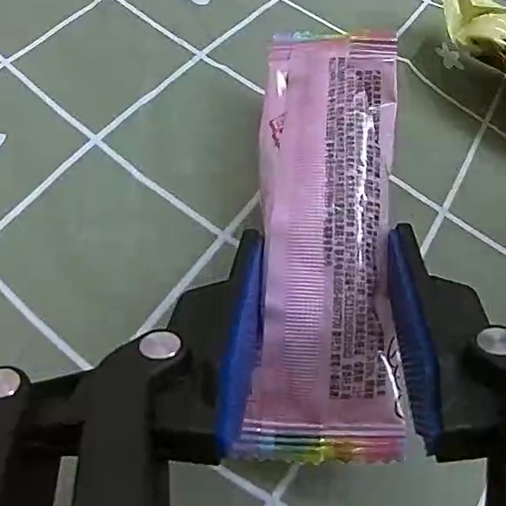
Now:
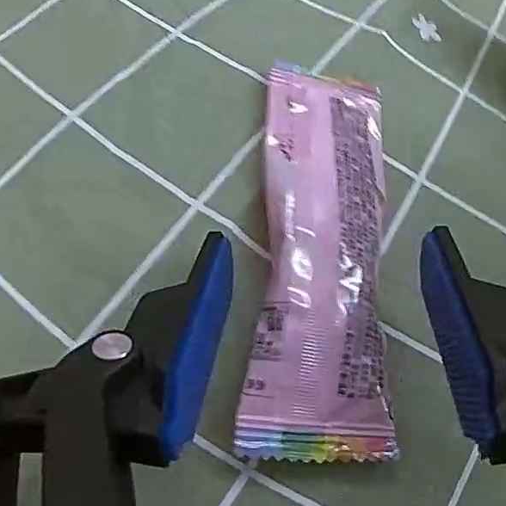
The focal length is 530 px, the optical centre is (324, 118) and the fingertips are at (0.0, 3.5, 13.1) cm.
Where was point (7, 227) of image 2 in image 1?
[27, 253]
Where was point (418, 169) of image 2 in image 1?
[441, 202]
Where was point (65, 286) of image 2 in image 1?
[85, 316]
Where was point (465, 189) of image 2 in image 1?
[487, 224]
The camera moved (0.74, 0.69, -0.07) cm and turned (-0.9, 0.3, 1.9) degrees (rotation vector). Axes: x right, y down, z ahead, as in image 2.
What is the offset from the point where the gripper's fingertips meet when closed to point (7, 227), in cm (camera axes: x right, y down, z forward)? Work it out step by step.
Match in image 1: (27, 253)
Lens distortion: too large to triangulate
Depth by eye ≈ 11.9 cm
Right of the camera ≈ -8.3 cm
Down from the camera ≈ 2.9 cm
Offset = (right, down, depth) − fingertips = (-8.3, 2.9, 11.9) − (0.0, 3.5, 13.1) = (-8.3, -0.6, -1.2) cm
Between the fingers? no
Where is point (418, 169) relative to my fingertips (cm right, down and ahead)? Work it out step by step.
Match in image 1: (441, 202)
Lens distortion: too large to triangulate
Depth by eye ≈ 16.7 cm
Right of the camera = (x − centre x) × depth / focal length = (418 − 324) × 16.7 / 530 = 3.0 cm
Down from the camera = (y − centre y) × depth / focal length = (169 − 118) × 16.7 / 530 = 1.6 cm
Offset = (right, down, depth) − fingertips = (3.0, 1.6, 16.7) − (0.0, 3.5, 13.1) = (3.0, -1.9, 3.6) cm
Between the fingers? no
